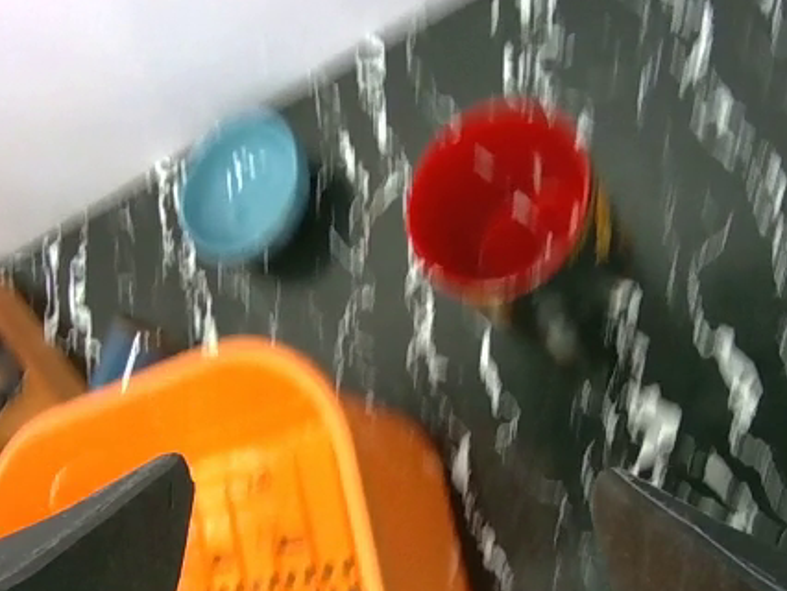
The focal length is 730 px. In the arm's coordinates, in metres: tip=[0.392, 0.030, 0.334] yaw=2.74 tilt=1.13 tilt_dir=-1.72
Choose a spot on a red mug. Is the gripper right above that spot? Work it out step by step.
Red mug: pixel (499, 200)
Going straight down, the gripper lands at: (650, 512)
Error right in the picture ~ -0.067 m
Error up in the picture ~ 0.191 m
Picture right, in the arm's axes = (cos(yaw), sin(yaw)) = (cos(2.74), sin(2.74)) = (-0.920, 0.391)
Picture up, in the arm's axes = (-sin(yaw), cos(yaw)) = (-0.391, -0.920)
Move = error right * picture right + error up * picture up = -0.067 * (-0.920, 0.391) + 0.191 * (-0.391, -0.920) = (-0.013, -0.202) m
New position = tip + move = (0.392, 0.030) + (-0.013, -0.202) = (0.379, -0.172) m
Distance to move = sqrt((-0.013)**2 + (-0.202)**2) = 0.202 m
Lined up (within 0.02 m)? 0.202 >= 0.02, so no
